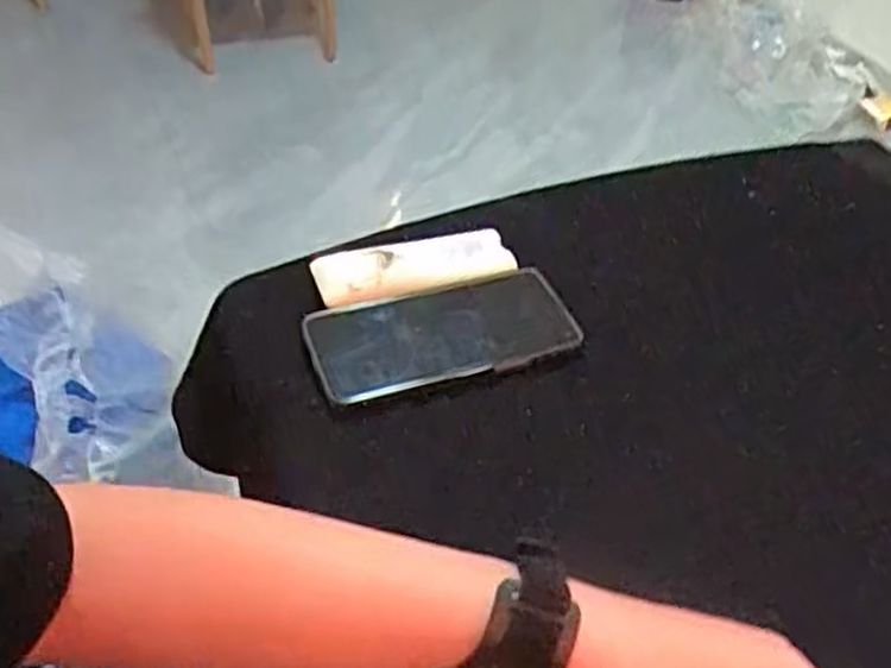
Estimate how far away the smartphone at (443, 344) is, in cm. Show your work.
Edges: (311, 363), (567, 307)
Actual size parallel to the image plane ≈ 16.3 cm
Apparent size = √((567 - 311)² + (363 - 307)²) = 262 px
Focal length ≈ 870 px
Distance from the camera = focal length · actual size / apparent size = 870 · 16.3 / 262 = 54.1 cm
